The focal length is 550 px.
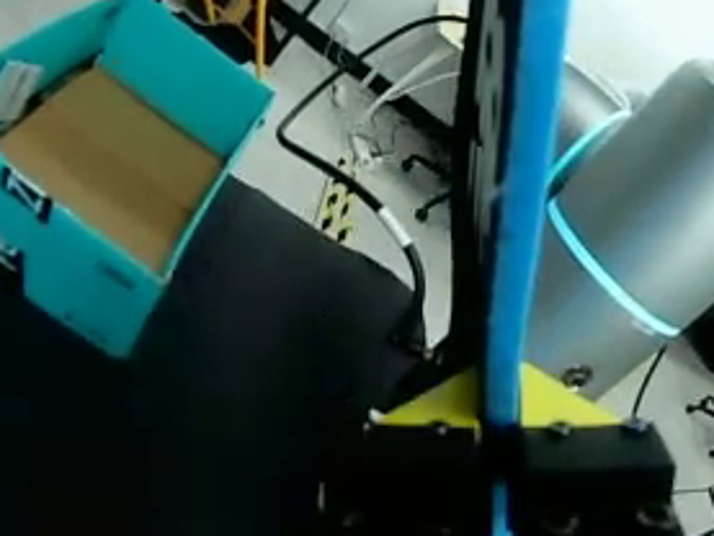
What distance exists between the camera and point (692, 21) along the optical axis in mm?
2848

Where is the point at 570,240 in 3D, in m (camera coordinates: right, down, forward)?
(0.096, -0.011, 0.232)

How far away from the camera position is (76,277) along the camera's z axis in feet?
1.503

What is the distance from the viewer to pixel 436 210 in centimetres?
302.4

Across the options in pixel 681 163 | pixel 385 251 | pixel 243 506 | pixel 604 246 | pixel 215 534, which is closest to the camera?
pixel 681 163

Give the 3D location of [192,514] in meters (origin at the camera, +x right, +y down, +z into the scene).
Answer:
(-0.173, 0.242, 0.481)

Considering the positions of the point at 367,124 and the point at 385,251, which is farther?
the point at 367,124

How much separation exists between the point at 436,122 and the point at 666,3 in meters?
1.777

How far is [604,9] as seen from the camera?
2.899 meters

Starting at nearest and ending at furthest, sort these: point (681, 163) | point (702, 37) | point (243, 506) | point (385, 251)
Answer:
point (681, 163) → point (243, 506) → point (385, 251) → point (702, 37)

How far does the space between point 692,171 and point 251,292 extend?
0.603 meters

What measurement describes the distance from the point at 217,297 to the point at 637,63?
11.398 ft

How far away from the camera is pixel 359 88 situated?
3424mm

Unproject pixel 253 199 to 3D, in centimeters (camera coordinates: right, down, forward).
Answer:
(-16.4, -10.2, 84.0)

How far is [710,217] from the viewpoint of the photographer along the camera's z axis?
194mm

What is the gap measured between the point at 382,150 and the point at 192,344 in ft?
8.561

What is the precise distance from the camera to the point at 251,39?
267.4cm

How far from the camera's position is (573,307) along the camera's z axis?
233 mm

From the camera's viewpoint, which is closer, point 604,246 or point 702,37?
point 604,246

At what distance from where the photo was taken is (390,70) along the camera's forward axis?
3.370 meters

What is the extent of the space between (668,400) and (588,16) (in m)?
2.797

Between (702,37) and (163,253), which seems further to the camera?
(702,37)

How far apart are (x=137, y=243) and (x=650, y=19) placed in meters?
3.500
